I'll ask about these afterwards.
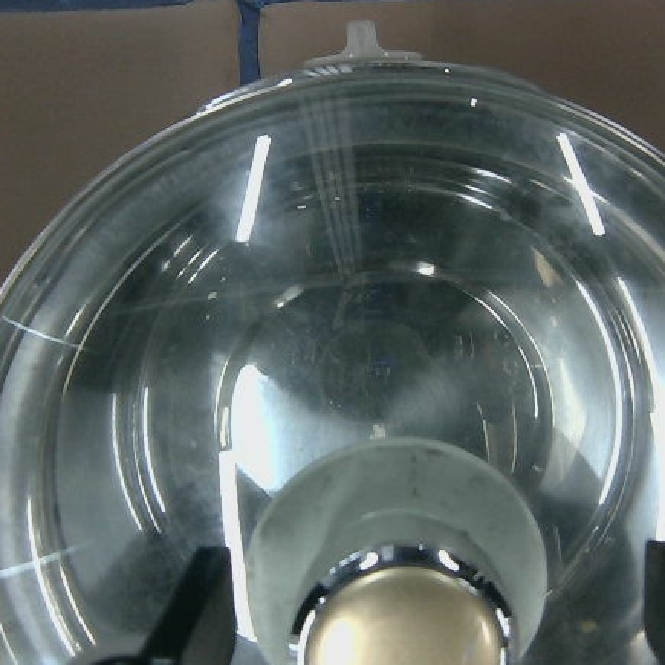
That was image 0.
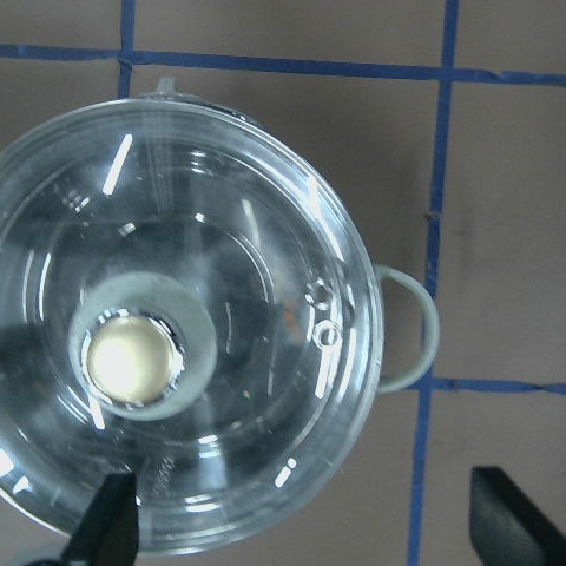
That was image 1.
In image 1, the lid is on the left.
